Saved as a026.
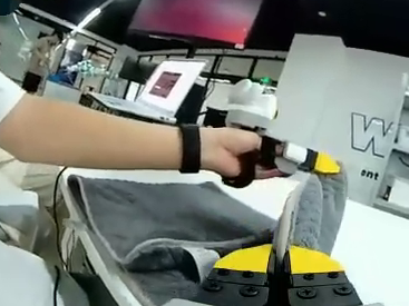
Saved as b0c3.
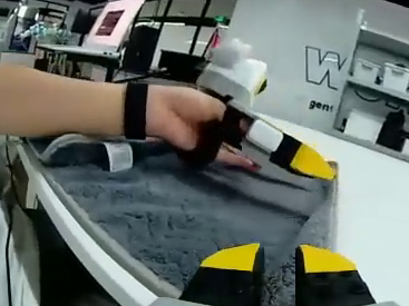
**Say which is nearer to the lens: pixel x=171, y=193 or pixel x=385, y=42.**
pixel x=171, y=193

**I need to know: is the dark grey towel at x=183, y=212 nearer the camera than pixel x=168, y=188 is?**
Yes

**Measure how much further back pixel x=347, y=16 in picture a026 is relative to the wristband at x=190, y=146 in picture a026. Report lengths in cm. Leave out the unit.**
173.5

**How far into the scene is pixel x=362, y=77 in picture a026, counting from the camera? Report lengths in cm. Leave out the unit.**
236.8

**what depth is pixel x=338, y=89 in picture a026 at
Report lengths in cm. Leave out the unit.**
256.2

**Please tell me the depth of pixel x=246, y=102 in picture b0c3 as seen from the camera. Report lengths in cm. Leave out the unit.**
25.8

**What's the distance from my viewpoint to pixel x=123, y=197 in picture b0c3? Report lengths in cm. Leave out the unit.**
20.1

